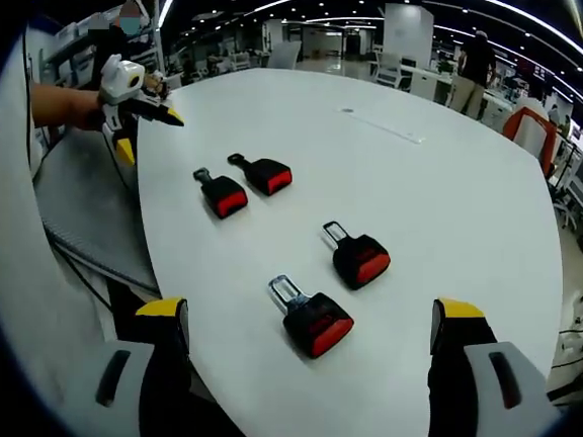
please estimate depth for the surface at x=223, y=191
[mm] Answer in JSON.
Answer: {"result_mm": 296}
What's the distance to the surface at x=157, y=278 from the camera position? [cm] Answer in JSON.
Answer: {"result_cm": 22.9}
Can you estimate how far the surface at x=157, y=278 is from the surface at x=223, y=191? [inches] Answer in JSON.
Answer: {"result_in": 6.0}
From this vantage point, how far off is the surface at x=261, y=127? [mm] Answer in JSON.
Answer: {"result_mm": 538}
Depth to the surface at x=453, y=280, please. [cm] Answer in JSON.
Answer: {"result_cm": 21.0}
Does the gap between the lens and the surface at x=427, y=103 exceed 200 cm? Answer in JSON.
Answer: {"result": false}
